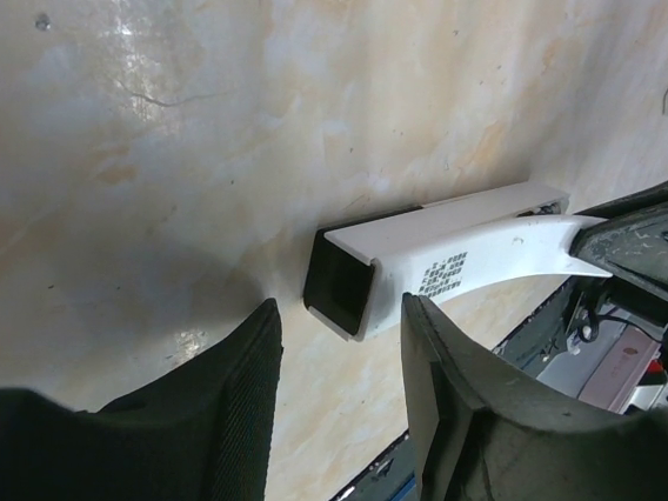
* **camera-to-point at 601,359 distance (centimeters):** 82.0
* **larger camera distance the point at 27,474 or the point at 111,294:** point at 111,294
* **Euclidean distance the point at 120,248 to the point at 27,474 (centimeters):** 8.4
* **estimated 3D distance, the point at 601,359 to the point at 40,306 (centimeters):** 88.9
